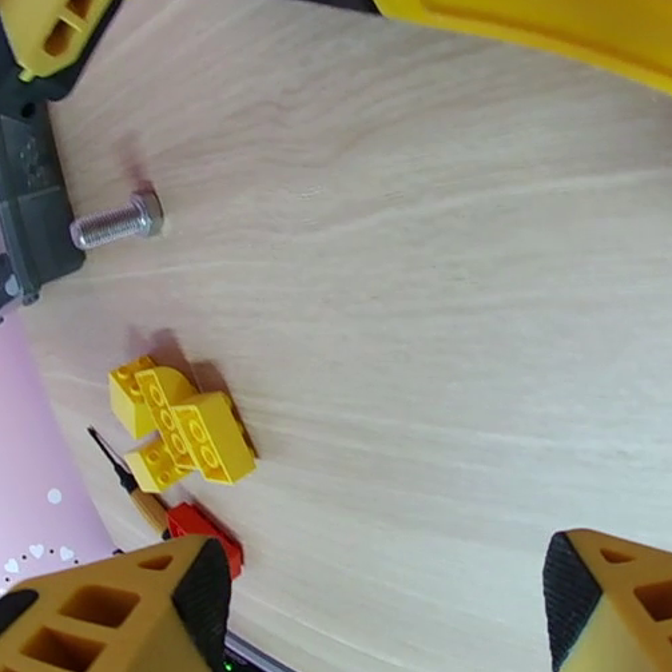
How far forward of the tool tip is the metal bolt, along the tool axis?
In the pointing direction, the distance still to close between the jaws and the metal bolt is 20.6cm.
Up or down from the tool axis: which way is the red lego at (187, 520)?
In the tool frame, the vertical direction toward the red lego at (187, 520) is down.
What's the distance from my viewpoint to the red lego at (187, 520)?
The camera is separated from the red lego at (187, 520) by 37.0cm.
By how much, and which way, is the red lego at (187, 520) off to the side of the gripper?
The sideways correction needed to align the end effector with the red lego at (187, 520) is 14.1cm left.
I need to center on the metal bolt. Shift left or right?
To grasp the metal bolt, the jaws have to slide left.
